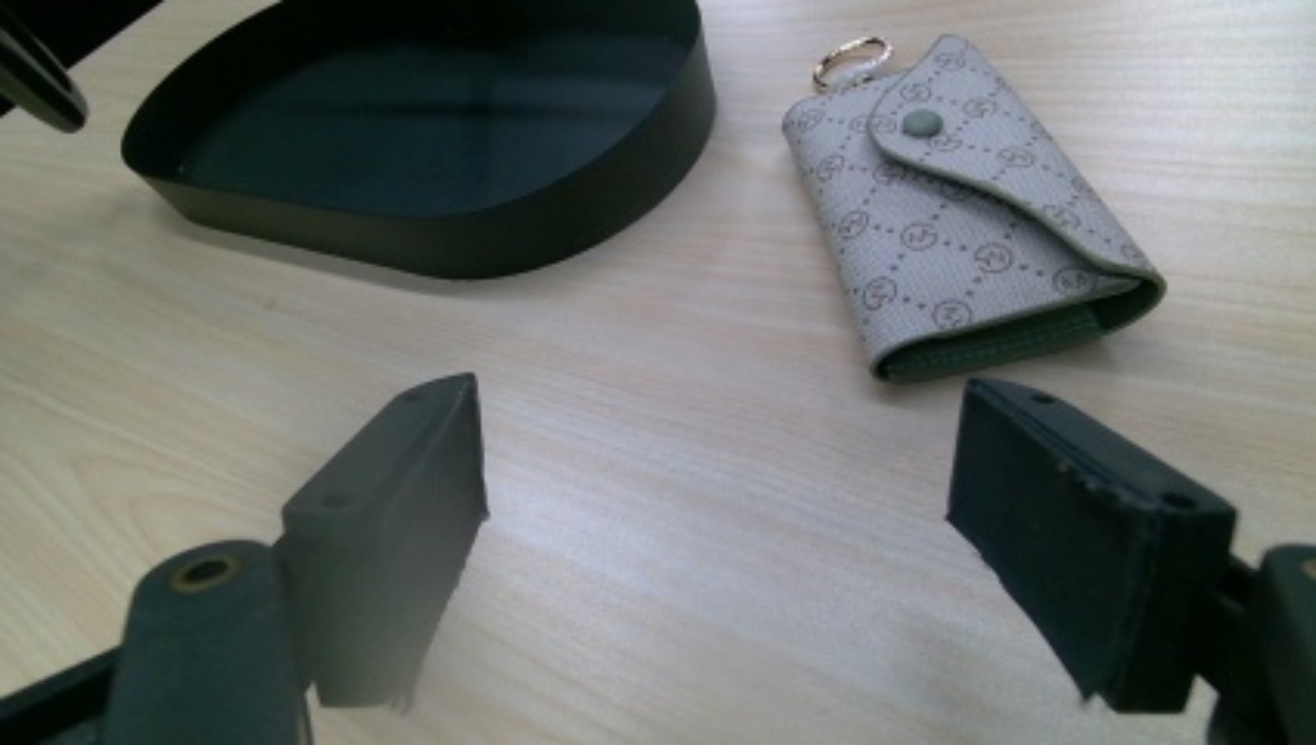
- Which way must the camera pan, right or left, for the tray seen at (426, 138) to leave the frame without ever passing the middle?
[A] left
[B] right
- B
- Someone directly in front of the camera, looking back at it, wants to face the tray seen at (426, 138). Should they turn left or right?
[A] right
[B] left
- A
